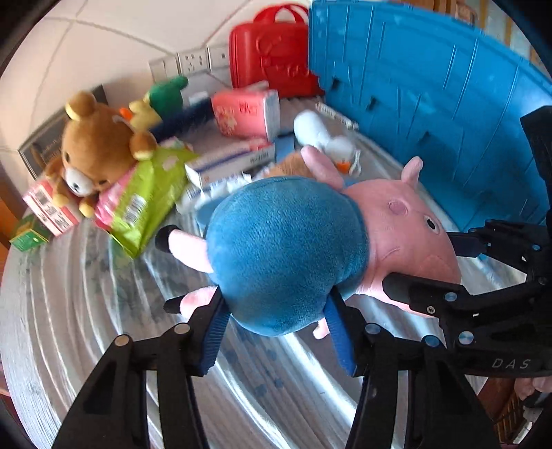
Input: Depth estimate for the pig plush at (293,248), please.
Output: 99 millimeters
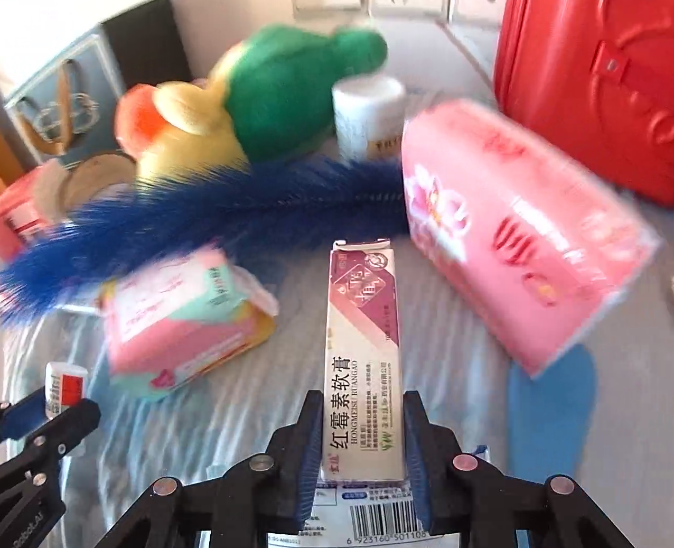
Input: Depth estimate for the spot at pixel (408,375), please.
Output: 152 millimeters
